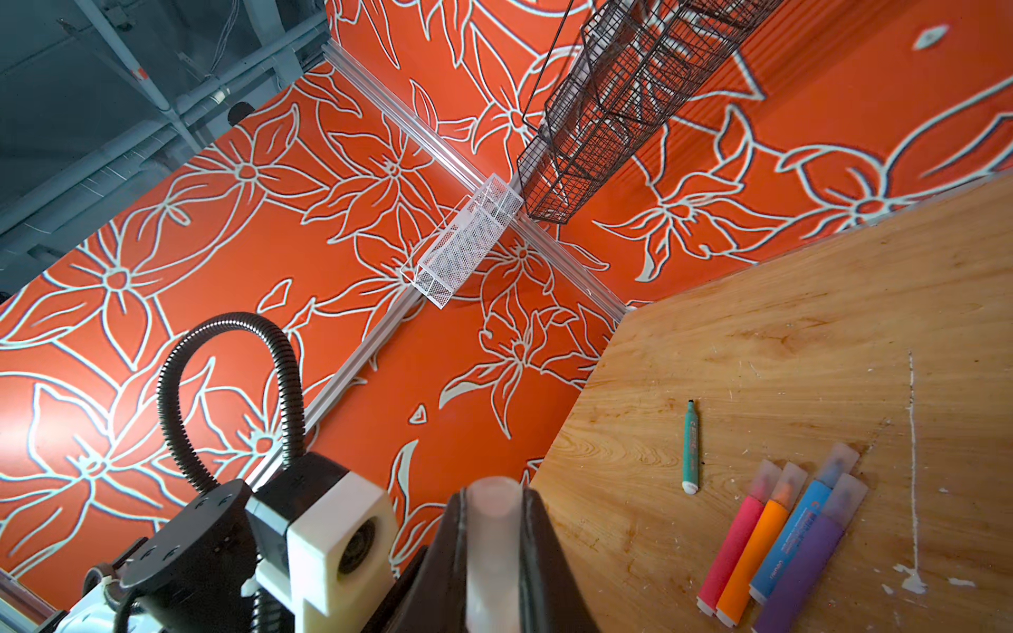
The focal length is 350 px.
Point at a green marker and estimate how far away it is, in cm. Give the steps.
Pixel: (691, 442)
Edges: (690, 494), (692, 400)
Size in the image = sqrt((692 - 690)**2 + (494 - 400)**2) = 94 px
Actual size ~ 11.6 cm
Depth = focal length * actual size / size in the image = 350 * 11.6 / 94 = 43.2 cm
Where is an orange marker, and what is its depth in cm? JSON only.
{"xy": [733, 601], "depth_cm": 27.8}
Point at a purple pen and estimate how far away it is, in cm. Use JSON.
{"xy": [793, 590], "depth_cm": 25.4}
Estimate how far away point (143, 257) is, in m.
0.669
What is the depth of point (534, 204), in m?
0.807
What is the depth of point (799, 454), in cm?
32.0
